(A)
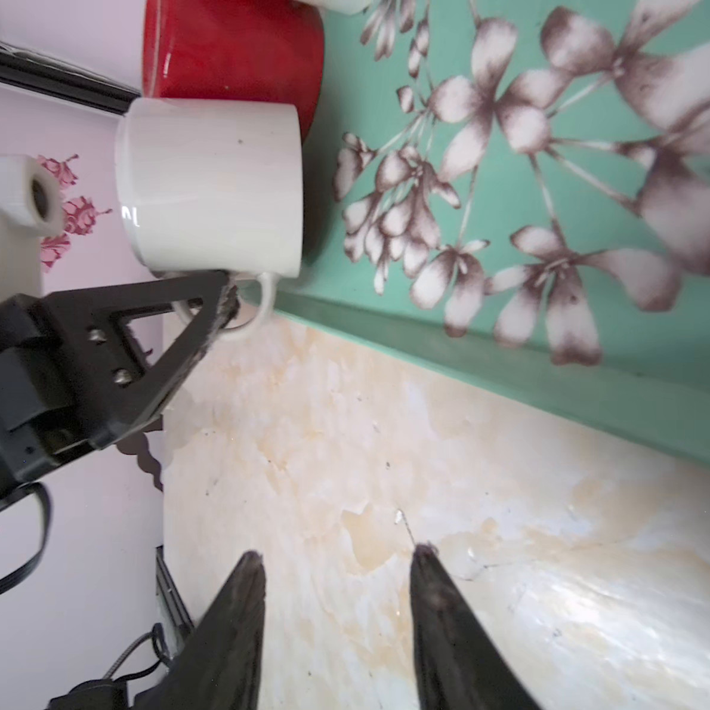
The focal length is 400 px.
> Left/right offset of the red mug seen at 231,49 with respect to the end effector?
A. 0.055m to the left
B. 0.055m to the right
A.
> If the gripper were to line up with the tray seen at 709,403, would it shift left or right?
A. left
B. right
B.
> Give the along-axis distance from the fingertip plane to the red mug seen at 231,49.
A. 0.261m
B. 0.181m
B.
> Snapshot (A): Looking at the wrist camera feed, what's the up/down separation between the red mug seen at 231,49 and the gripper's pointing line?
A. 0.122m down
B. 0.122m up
B.
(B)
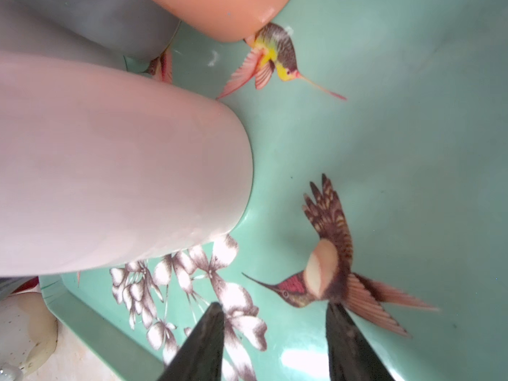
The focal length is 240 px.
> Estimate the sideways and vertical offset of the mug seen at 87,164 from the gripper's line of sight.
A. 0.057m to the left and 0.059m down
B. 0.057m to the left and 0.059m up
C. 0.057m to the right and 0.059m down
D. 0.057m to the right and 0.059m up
B.
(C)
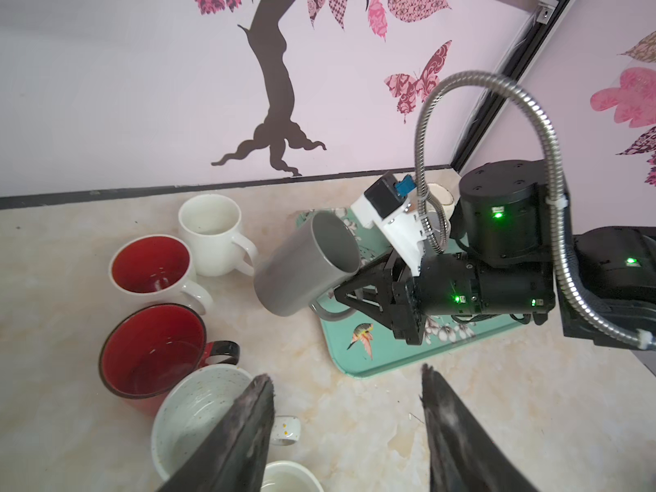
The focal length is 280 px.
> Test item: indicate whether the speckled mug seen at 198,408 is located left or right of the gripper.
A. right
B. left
B.
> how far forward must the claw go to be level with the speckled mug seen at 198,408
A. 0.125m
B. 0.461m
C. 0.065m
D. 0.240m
A.
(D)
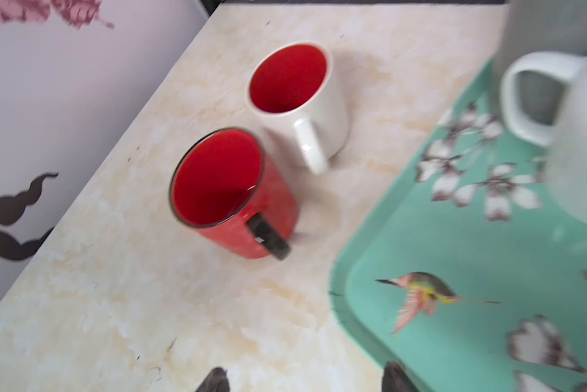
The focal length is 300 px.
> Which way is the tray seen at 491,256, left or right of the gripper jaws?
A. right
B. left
A.
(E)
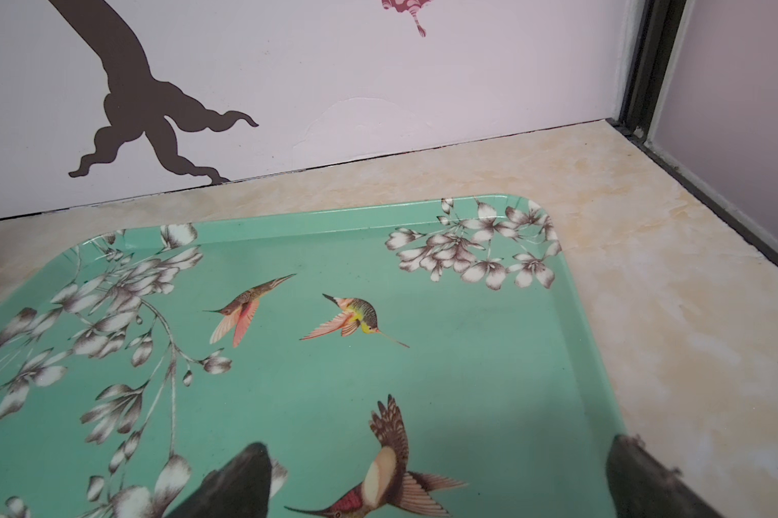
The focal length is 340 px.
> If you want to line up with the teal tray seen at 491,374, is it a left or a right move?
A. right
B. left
A.
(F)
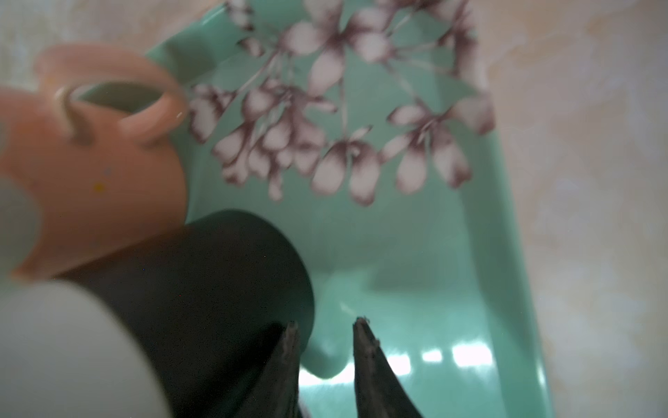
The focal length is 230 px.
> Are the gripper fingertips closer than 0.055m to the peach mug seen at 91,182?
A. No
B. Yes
A.
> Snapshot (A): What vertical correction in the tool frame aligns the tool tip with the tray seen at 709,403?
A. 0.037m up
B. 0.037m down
A.
